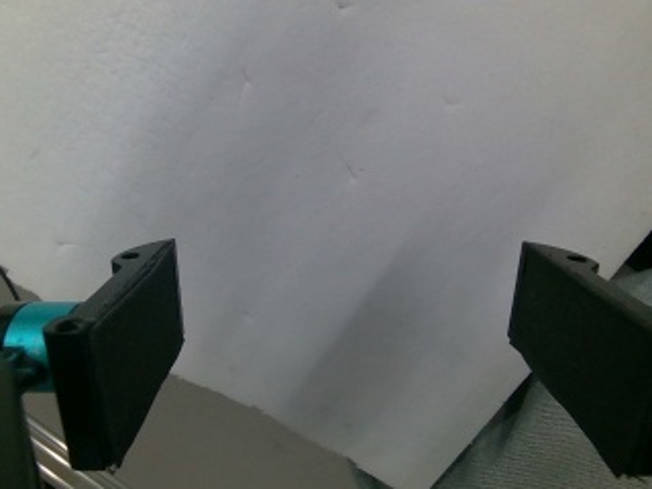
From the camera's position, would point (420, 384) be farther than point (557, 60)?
Yes

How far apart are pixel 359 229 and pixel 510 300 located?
0.178ft

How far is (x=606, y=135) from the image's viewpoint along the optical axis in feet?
0.447

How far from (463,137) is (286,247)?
0.218ft

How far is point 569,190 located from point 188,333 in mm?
135

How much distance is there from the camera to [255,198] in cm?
14.7

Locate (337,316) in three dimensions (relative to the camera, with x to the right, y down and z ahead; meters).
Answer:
(0.004, 0.025, 0.152)

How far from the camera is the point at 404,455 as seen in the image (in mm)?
160

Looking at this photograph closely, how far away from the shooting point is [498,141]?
5.46 inches

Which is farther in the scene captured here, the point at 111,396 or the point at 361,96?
the point at 361,96

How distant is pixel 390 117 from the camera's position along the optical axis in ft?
0.458

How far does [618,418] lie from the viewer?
73 mm

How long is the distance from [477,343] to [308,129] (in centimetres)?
9.0

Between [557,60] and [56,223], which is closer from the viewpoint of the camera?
[557,60]

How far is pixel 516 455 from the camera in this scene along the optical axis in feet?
0.494

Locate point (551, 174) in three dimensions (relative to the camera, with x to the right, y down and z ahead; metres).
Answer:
(0.069, -0.022, 0.139)

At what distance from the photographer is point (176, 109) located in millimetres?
144

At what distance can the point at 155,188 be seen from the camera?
149 millimetres

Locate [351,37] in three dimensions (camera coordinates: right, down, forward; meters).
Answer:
(0.008, -0.064, 0.136)

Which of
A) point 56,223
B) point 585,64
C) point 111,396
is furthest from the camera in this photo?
point 56,223

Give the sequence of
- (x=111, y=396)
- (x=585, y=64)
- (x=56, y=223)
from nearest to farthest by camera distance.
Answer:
(x=111, y=396)
(x=585, y=64)
(x=56, y=223)

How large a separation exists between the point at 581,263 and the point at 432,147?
64mm
